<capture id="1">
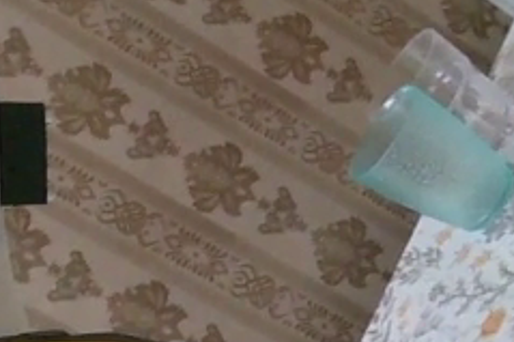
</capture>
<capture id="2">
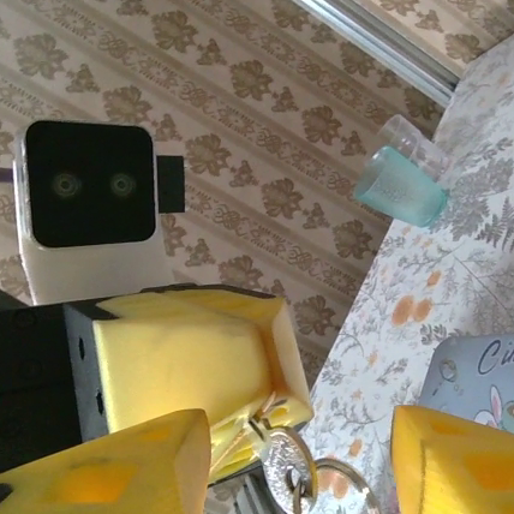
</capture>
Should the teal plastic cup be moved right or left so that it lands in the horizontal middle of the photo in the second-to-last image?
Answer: Left
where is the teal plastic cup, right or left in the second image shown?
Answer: Right
